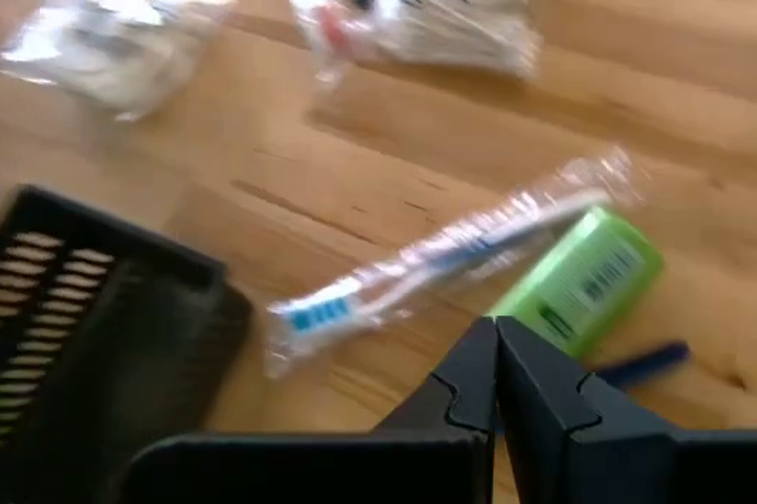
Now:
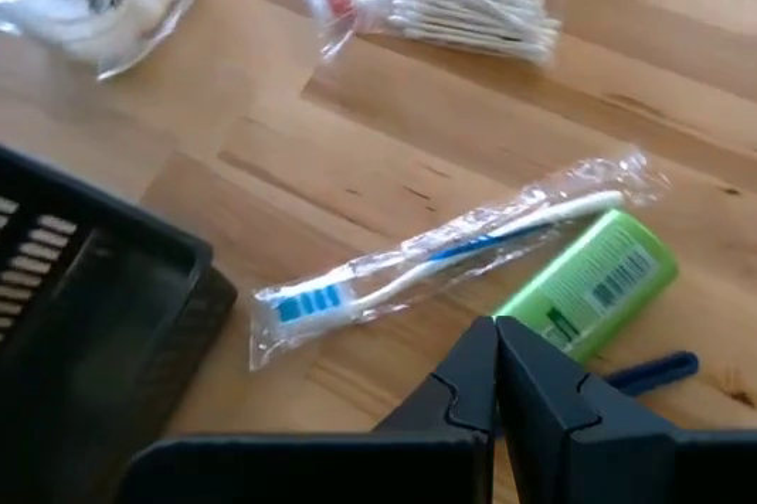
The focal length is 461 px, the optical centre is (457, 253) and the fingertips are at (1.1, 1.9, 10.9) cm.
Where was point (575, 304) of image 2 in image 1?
[566, 301]
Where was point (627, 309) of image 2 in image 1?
[616, 303]
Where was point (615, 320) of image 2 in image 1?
[606, 315]
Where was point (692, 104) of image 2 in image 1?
[672, 103]
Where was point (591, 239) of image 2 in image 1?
[579, 239]
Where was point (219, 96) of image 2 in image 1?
[231, 131]
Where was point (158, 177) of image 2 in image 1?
[179, 208]
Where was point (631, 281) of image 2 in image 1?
[619, 276]
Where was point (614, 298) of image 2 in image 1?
[603, 293]
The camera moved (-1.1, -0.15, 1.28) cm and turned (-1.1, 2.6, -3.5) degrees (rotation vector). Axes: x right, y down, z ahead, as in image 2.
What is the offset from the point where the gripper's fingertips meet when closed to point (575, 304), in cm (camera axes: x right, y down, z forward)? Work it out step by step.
Same point in image 1: (566, 301)
Lens distortion: small
Without the rotation = (566, 301) rotated by (1.1, -2.6, 3.5) degrees = (541, 298)
Shift in x = 541 − 575 = -34 px
Pixels from centre = 541 − 457 = 84 px
Depth = (focal length × move right − pixels from centre × move ahead) ÷ shift = (461 × (-1.1) − 84 × 1.28) ÷ (-34) = (-507.1 − 107.52) ÷ (-34) = -614.62 ÷ (-34) = 18.1 cm
Right of the camera = (x − centre x) × depth ÷ focal length = (575 − 457) × 18.1 ÷ 461 = 4.6 cm
Down from the camera = (y − centre y) × depth ÷ focal length = (304 − 253) × 18.1 ÷ 461 = 2.0 cm
From the fingertips = (right, down, depth) − fingertips = (4.6, 2.0, 18.1) − (1.1, 1.9, 10.9) = (3.5, 0.1, 7.2) cm
Between the fingers? no
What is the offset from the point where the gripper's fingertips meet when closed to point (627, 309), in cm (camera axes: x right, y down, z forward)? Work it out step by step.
Same point in image 1: (616, 303)
Lens distortion: small
Without the rotation = (616, 303) rotated by (1.1, -2.6, 3.5) degrees = (590, 302)
Shift in x = 590 − 627 = -37 px
Pixels from centre = 590 − 457 = 133 px
Depth = (focal length × move right − pixels from centre × move ahead) ÷ shift = (461 × (-1.1) − 133 × 1.28) ÷ (-37) = (-507.1 − 170.24) ÷ (-37) = -677.34 ÷ (-37) = 18.3 cm
Right of the camera = (x − centre x) × depth ÷ focal length = (627 − 457) × 18.3 ÷ 461 = 6.7 cm
Down from the camera = (y − centre y) × depth ÷ focal length = (309 − 253) × 18.3 ÷ 461 = 2.2 cm
From the fingertips = (right, down, depth) − fingertips = (6.7, 2.2, 18.3) − (1.1, 1.9, 10.9) = (5.6, 0.3, 7.4) cm
Between the fingers? no
